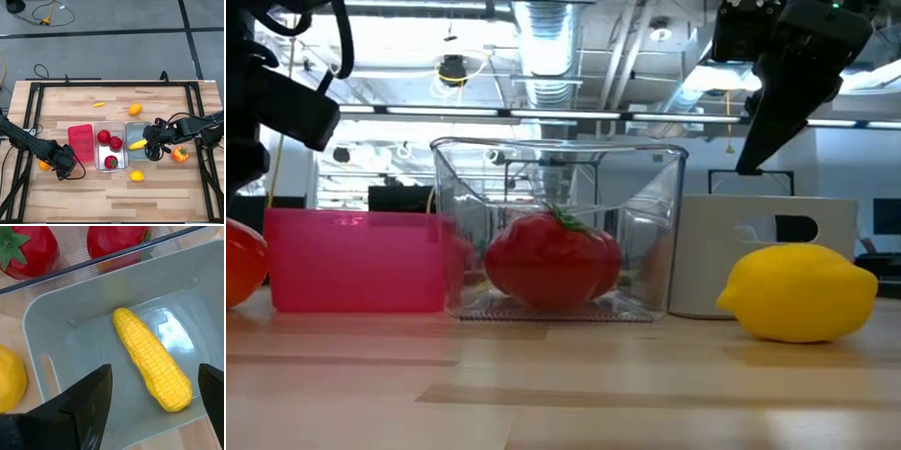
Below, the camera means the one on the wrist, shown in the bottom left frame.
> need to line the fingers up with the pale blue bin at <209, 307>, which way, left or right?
right
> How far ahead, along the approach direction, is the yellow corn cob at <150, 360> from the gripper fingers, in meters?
0.081
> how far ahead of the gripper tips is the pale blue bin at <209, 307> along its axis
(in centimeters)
14.1
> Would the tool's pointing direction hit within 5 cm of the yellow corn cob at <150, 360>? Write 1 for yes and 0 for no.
1
